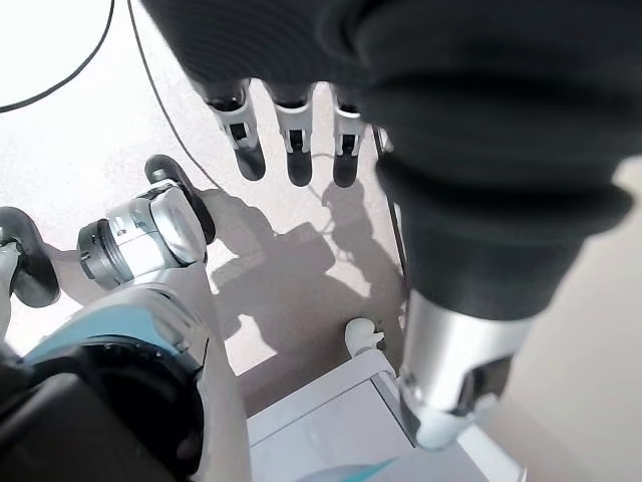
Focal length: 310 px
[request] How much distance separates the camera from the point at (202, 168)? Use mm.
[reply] 638mm
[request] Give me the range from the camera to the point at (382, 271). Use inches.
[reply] 32.7in
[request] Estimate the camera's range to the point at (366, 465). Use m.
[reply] 0.532m
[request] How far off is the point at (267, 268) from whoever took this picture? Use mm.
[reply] 761mm
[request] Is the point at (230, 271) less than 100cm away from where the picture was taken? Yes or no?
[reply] Yes
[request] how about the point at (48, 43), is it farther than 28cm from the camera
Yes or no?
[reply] Yes
